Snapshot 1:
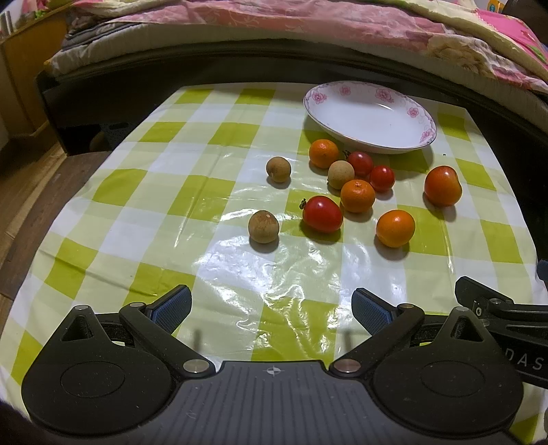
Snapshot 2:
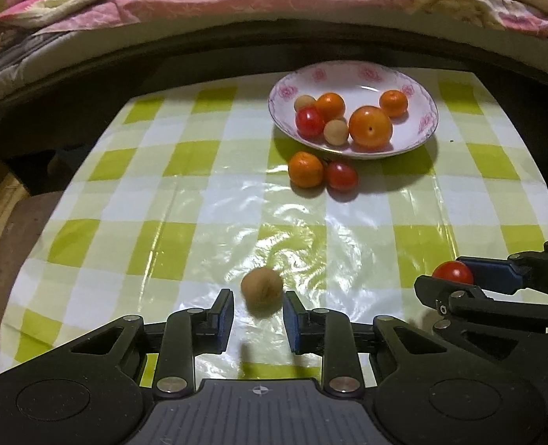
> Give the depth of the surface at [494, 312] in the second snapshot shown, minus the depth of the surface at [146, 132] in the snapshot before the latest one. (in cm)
-24.3 cm
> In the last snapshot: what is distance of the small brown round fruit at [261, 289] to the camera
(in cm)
18.9 cm
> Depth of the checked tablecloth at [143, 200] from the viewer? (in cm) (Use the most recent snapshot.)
28.0 cm
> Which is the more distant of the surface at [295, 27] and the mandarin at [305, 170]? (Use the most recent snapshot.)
the surface at [295, 27]
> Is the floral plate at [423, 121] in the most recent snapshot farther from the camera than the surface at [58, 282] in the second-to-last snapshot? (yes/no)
yes
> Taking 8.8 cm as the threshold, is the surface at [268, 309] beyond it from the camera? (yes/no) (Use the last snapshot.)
yes
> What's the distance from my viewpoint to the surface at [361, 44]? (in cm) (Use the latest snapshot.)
32.8 cm
